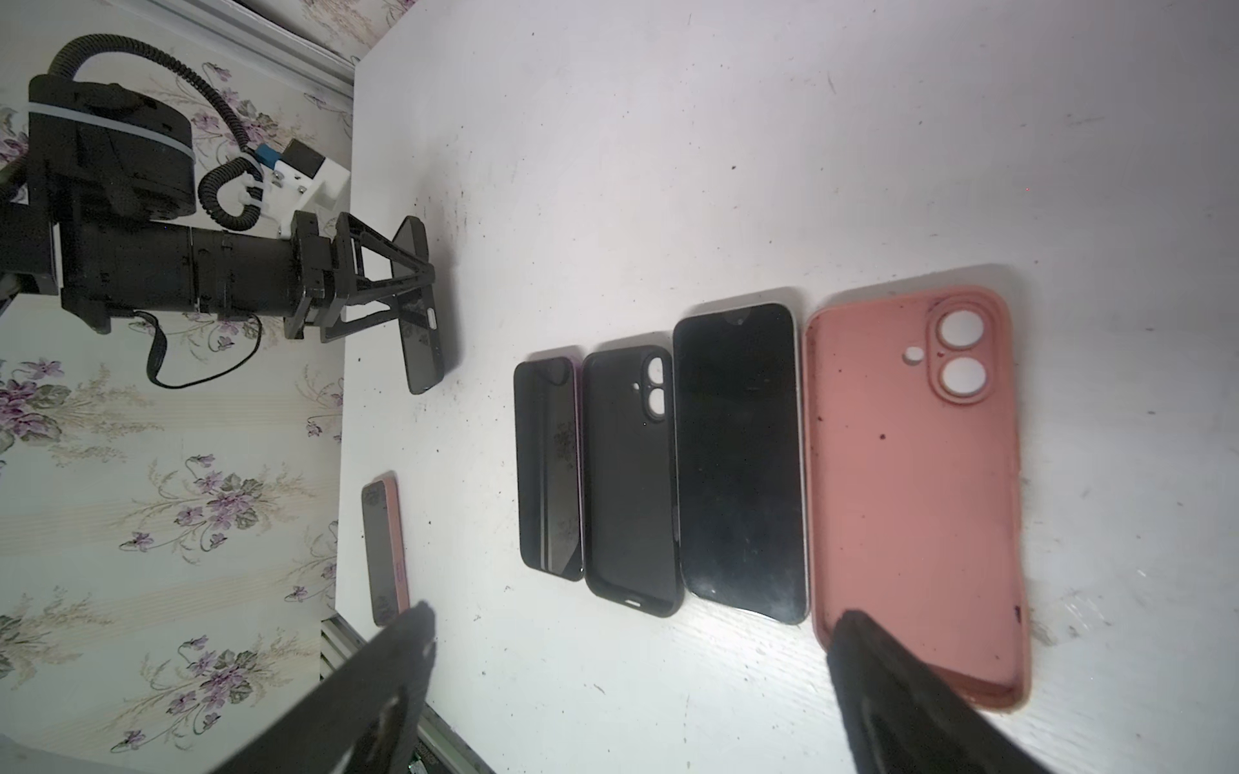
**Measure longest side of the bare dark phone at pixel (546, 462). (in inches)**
Somewhere around 5.9 inches.

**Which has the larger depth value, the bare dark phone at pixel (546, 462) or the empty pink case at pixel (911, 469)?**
It's the bare dark phone.

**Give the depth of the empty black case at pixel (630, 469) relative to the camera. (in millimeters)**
About 275 millimeters from the camera.

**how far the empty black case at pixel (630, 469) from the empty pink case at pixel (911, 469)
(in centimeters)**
Roughly 15.0 centimeters.

